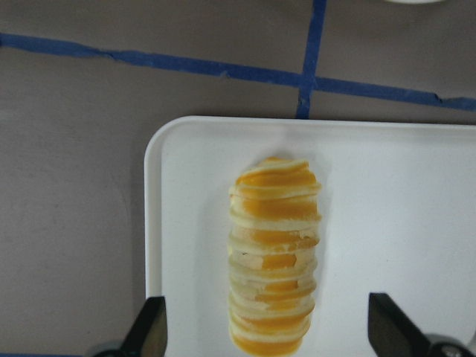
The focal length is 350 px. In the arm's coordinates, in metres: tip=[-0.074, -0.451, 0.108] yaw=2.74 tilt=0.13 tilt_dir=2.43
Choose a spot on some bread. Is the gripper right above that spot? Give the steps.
Bread: at (274, 253)
Spot straight below the gripper: (244, 250)
Error right in the image: about 0.019 m
Error up in the image: about -0.002 m
Image right, in the arm's axes = (cos(yaw), sin(yaw)) = (cos(2.74), sin(2.74)) = (-0.920, 0.391)
Image up, in the arm's axes = (-sin(yaw), cos(yaw)) = (-0.391, -0.920)
Move = error right * image right + error up * image up = 0.019 * (-0.920, 0.391) + (-0.002) * (-0.391, -0.920) = (-0.017, 0.009) m
New position = tip + move = (-0.074, -0.451) + (-0.017, 0.009) = (-0.091, -0.442) m
Length of the move = sqrt((-0.017)^2 + 0.009^2) = 0.019 m
Lined up (within 0.02 m)? 0.019 < 0.02, so yes
